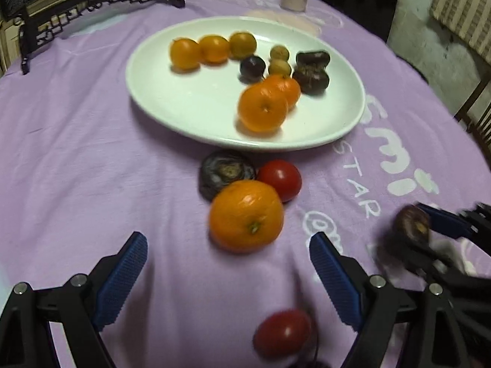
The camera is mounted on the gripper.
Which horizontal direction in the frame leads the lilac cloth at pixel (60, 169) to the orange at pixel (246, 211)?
Right.

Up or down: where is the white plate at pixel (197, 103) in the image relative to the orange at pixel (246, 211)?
Up.

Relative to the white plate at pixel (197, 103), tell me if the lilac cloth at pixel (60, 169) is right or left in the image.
Left.

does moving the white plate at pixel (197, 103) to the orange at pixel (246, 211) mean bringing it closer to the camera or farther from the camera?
Closer.

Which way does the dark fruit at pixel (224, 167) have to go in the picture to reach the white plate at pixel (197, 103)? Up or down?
Up.

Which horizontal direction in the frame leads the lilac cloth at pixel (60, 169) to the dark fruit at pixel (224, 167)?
Right.

